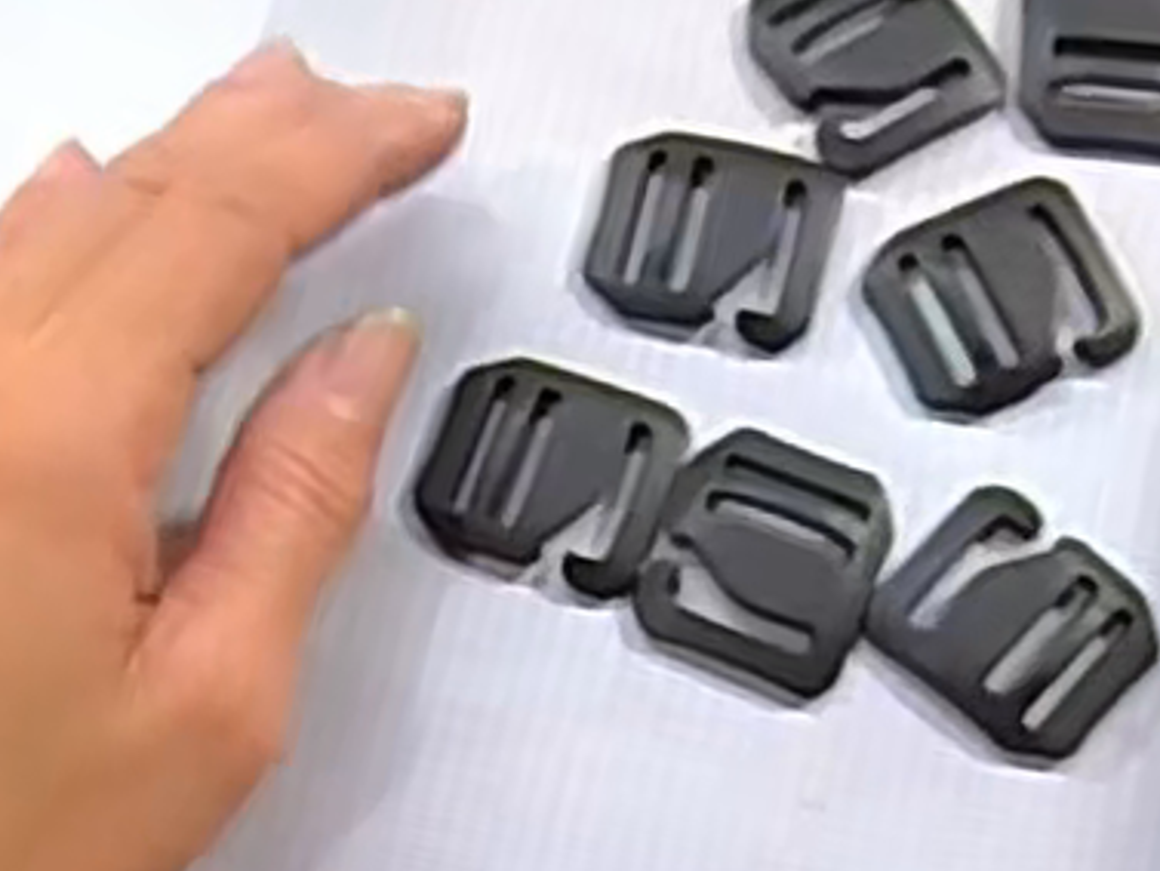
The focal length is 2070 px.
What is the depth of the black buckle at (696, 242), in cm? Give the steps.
Edges: (594, 214), (824, 272)
Real span ~ 3.5 cm
Span in pixels = sqrt((824 - 594)**2 + (272 - 214)**2) = 237 px
Distance = focal length * real span / span in pixels = 2070 * 3.5 / 237 = 30.6 cm
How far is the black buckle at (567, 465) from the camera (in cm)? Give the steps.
Edges: (434, 437), (658, 519)
Real span ~ 3.5 cm
Span in pixels = sqrt((658 - 434)**2 + (519 - 437)**2) = 239 px
Distance = focal length * real span / span in pixels = 2070 * 3.5 / 239 = 30.3 cm
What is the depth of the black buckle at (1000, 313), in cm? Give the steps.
Edges: (891, 350), (1111, 256)
Real span ~ 3.5 cm
Span in pixels = sqrt((1111 - 891)**2 + (350 - 256)**2) = 239 px
Distance = focal length * real span / span in pixels = 2070 * 3.5 / 239 = 30.3 cm
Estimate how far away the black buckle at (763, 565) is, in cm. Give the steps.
Edges: (806, 450), (722, 668)
Real span ~ 3.3 cm
Span in pixels = sqrt((806 - 722)**2 + (668 - 450)**2) = 234 px
Distance = focal length * real span / span in pixels = 2070 * 3.3 / 234 = 29.2 cm
